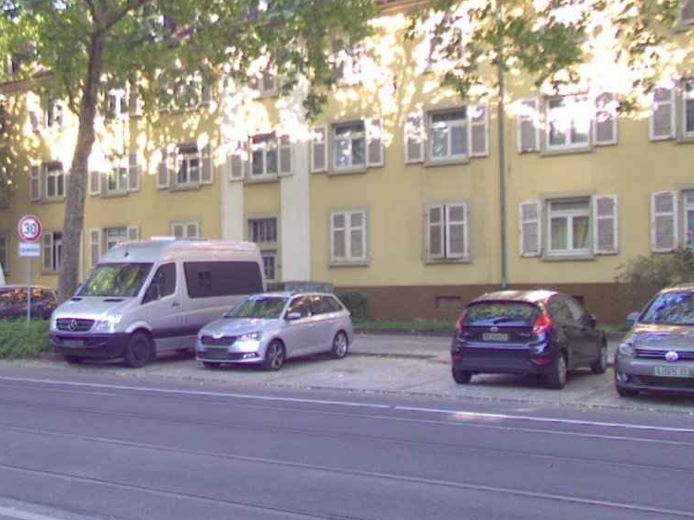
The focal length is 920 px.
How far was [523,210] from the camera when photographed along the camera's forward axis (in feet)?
92.7

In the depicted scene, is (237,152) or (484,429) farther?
(237,152)

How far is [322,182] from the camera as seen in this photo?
3133cm

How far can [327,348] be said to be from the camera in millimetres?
19208

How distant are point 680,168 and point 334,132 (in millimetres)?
10443

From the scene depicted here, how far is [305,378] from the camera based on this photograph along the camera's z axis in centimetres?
1687

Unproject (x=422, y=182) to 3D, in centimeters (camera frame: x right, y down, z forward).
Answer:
(224, -234, 2976)

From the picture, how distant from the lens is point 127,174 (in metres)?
35.2

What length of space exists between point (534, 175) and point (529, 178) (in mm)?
179

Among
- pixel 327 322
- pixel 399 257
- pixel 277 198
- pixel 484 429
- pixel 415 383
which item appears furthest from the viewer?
pixel 277 198

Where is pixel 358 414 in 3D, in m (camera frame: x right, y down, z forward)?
(0.10, 1.74, 10.94)

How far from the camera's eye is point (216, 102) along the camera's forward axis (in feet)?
110

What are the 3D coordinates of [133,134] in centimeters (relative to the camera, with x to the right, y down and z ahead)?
(-828, -480, 3520)

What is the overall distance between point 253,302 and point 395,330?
7.28m

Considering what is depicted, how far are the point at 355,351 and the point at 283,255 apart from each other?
10.6m

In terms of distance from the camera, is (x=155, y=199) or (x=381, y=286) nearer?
(x=381, y=286)

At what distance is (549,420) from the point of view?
10.6 meters

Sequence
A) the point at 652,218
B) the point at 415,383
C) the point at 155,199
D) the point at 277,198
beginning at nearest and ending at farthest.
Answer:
the point at 415,383
the point at 652,218
the point at 277,198
the point at 155,199

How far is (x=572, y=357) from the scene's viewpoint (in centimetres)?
1513

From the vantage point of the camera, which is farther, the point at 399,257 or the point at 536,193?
the point at 399,257

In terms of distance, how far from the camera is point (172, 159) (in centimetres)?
3435

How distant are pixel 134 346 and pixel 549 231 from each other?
14.5 meters

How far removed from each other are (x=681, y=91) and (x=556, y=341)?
14.2 metres
